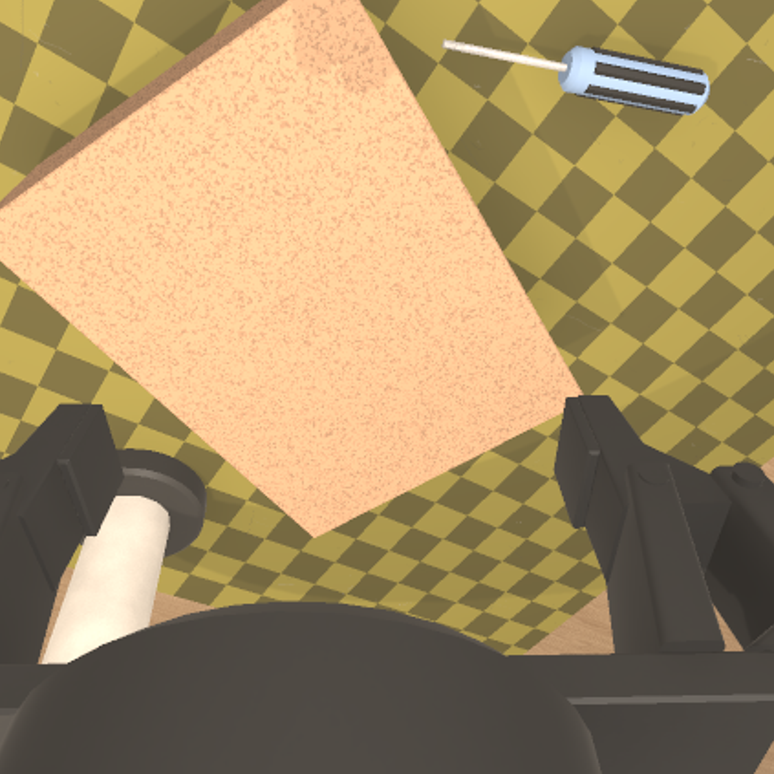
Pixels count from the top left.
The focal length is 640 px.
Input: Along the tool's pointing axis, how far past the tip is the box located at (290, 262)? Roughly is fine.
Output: 142 mm
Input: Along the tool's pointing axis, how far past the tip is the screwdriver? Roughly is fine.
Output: 211 mm
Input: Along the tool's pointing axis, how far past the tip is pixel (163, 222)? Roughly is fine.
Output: 136 mm
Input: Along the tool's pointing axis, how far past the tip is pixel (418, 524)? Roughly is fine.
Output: 236 mm
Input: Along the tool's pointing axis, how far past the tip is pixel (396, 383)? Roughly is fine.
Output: 149 mm
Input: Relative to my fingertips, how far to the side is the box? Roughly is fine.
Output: Left by 29 mm
